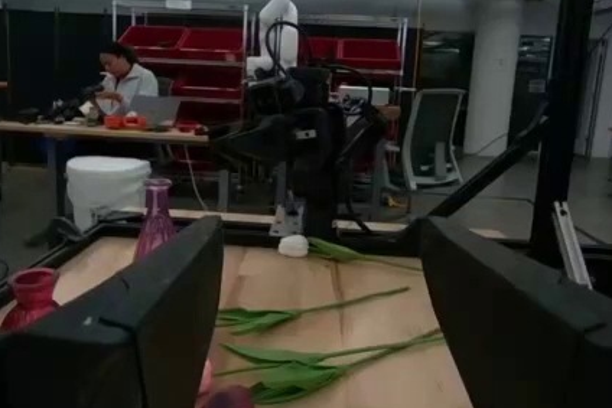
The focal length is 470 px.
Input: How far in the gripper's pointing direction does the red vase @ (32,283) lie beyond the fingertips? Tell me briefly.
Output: 8.2 in ahead.
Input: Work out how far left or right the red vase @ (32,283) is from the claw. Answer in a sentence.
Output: My estimate is 8.2 in left.
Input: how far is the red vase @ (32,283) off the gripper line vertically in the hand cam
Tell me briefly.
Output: 6.2 in down relative to the gripper axis.
